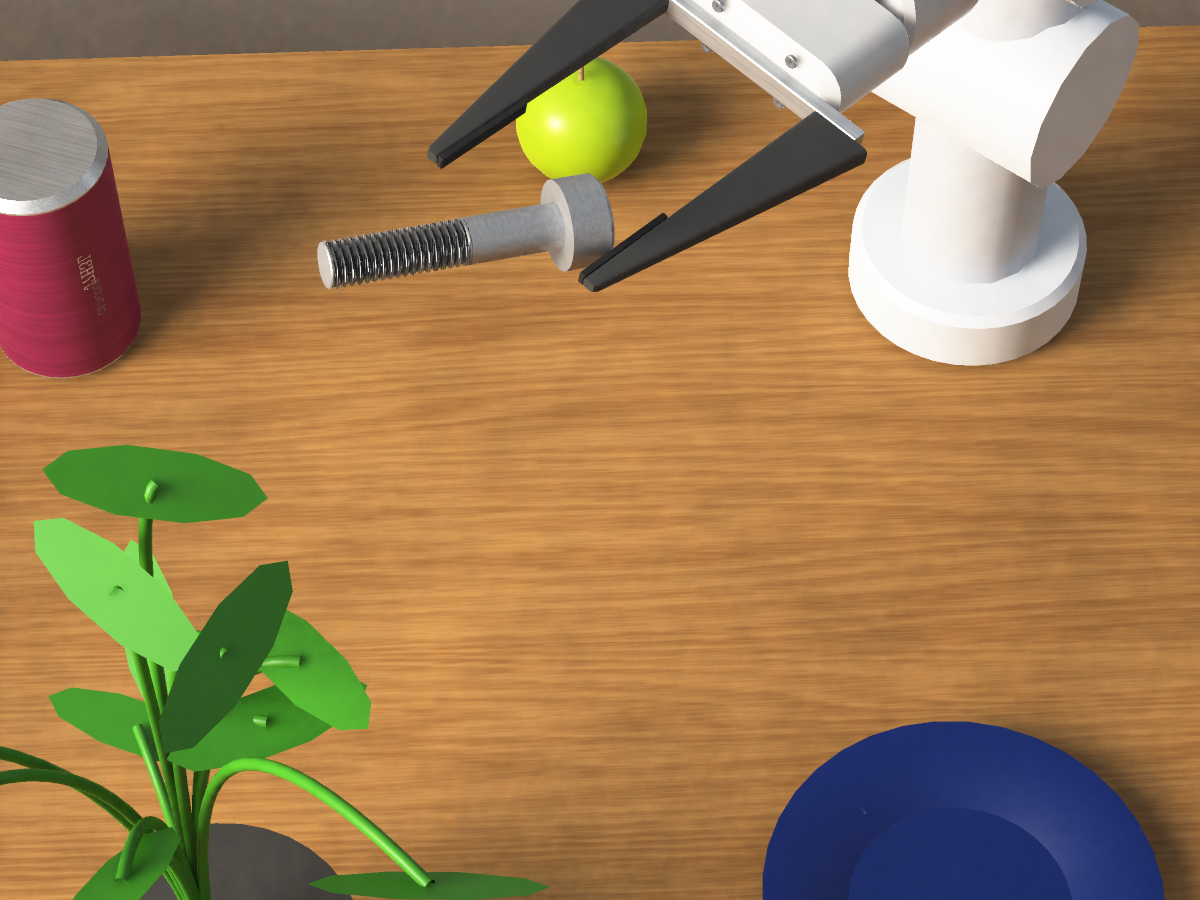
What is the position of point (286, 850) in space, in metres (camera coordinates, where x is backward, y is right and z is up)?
(-1.107, -0.116, -0.148)

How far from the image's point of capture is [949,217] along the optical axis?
1315 mm

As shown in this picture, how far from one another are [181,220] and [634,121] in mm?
219

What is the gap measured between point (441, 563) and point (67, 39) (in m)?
0.61

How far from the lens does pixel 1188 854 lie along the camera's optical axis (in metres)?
1.22

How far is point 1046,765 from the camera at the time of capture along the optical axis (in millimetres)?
1226

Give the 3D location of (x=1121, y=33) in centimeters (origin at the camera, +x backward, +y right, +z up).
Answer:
(-124.4, 21.6, 17.3)

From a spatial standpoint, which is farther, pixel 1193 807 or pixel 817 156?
pixel 1193 807

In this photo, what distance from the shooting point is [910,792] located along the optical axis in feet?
4.02

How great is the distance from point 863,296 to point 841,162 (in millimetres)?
359

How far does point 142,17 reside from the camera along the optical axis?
1759 millimetres

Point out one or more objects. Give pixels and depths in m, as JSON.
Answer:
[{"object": "bolt", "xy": [482, 238], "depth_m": 0.962}]

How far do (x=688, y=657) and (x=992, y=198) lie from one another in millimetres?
239

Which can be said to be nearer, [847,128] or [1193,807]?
[847,128]

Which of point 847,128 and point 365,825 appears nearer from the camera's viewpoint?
point 365,825

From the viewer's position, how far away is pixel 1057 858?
121.0 centimetres

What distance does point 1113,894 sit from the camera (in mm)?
1194

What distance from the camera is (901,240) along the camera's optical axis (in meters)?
1.36
